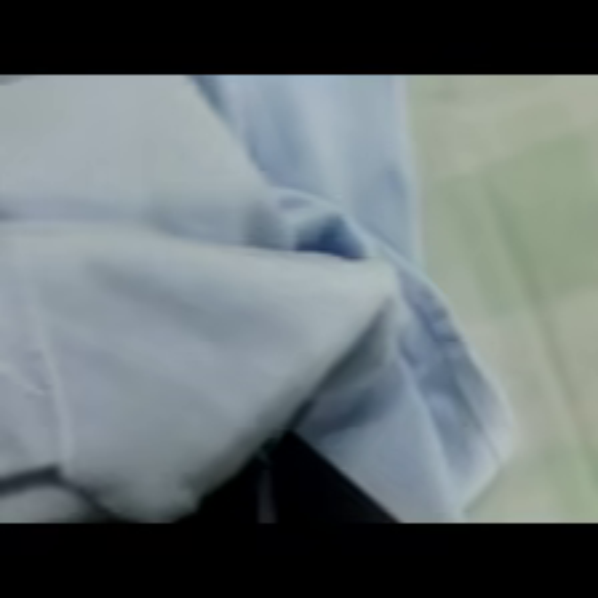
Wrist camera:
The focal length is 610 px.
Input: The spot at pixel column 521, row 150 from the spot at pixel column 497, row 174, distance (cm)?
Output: 0.9 cm.
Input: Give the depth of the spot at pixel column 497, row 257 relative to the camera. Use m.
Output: 0.184 m.
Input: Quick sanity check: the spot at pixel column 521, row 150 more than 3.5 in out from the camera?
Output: Yes.
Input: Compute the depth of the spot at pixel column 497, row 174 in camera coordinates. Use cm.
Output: 18.1 cm.
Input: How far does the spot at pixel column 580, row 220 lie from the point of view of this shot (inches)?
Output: 7.0 in.
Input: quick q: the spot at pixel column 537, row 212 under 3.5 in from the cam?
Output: No.
